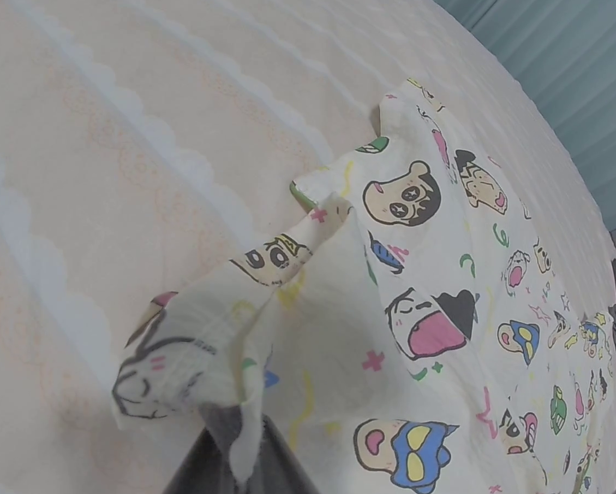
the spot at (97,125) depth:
11.2 centimetres
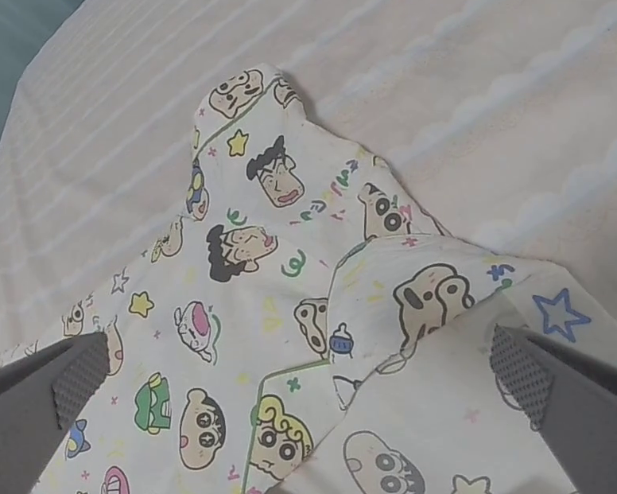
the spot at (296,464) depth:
23.6 centimetres
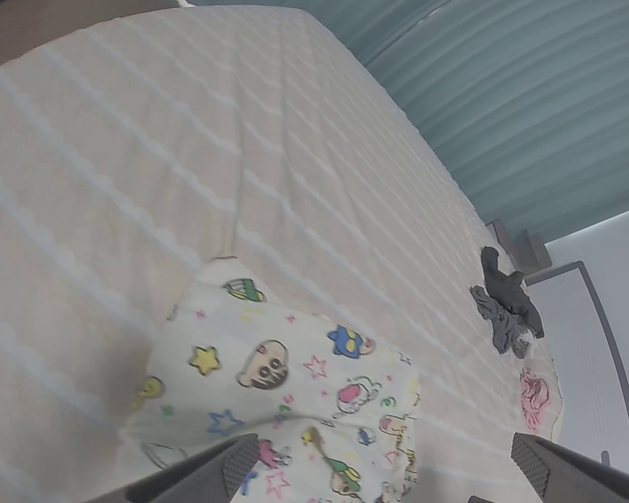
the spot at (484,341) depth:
62.3 centimetres
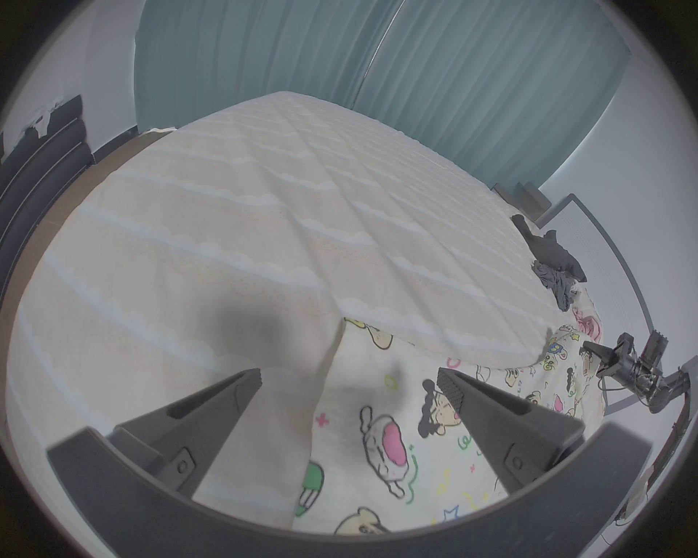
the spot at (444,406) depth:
13.6 centimetres
